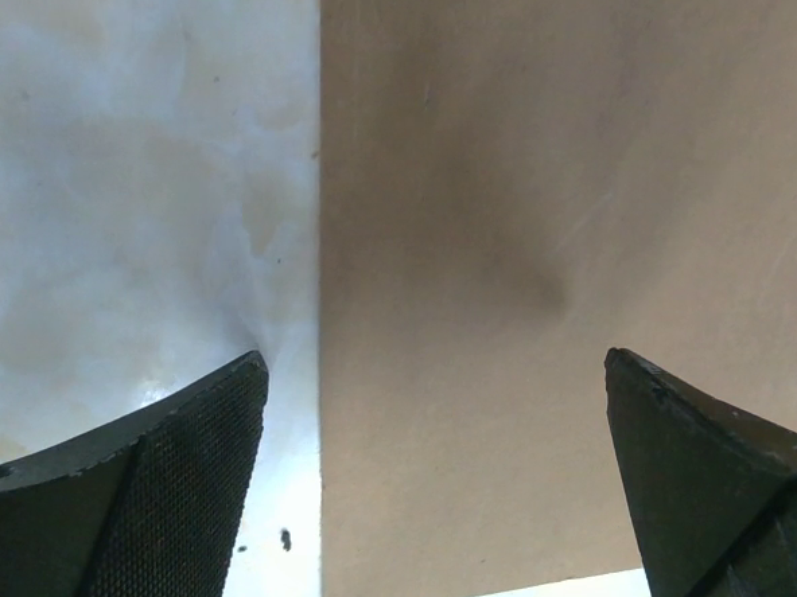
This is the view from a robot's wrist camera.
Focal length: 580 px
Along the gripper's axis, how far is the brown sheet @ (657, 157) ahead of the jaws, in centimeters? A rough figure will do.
It's 4 centimeters.
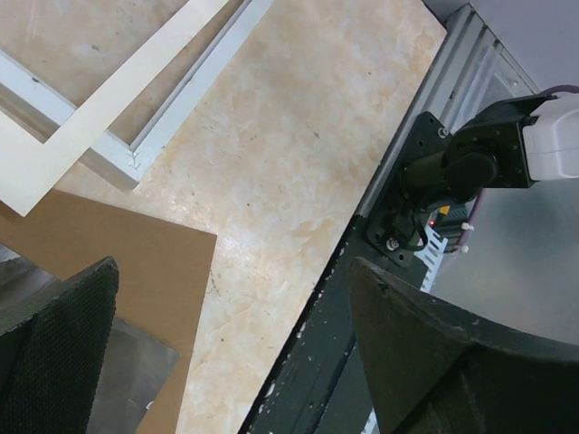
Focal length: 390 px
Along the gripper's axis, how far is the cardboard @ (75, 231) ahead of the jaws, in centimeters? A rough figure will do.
It's 11 centimeters.
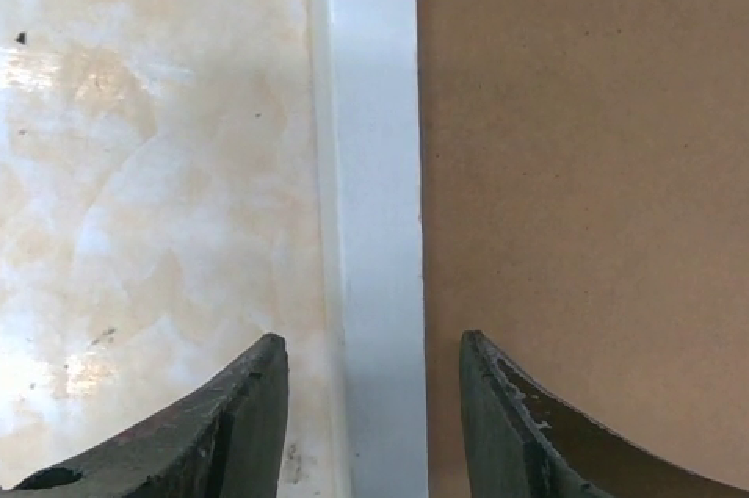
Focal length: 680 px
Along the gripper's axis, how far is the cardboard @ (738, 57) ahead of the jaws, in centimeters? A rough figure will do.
It's 6 centimeters.
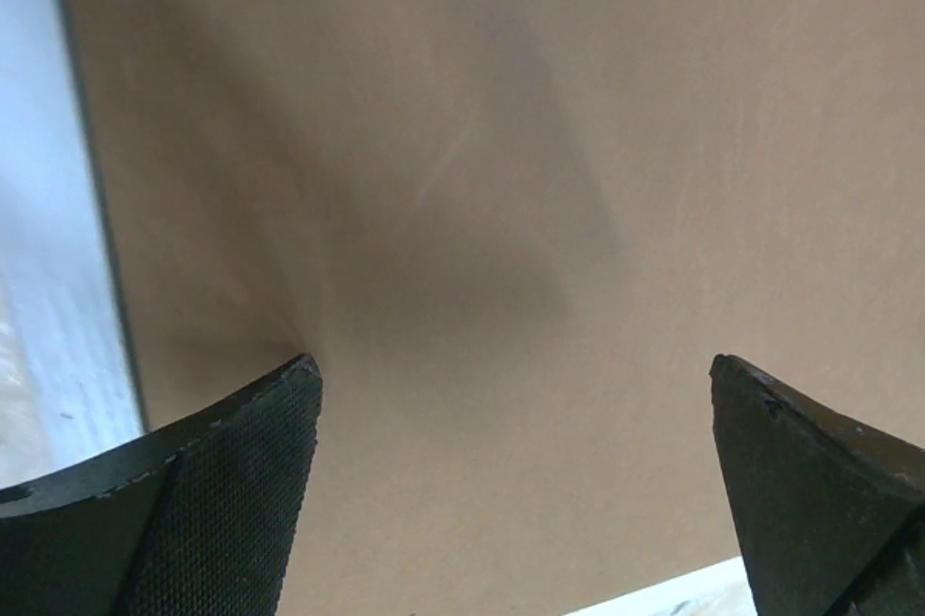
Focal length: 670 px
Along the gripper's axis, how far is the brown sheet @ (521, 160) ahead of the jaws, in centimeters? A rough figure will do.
It's 5 centimeters.
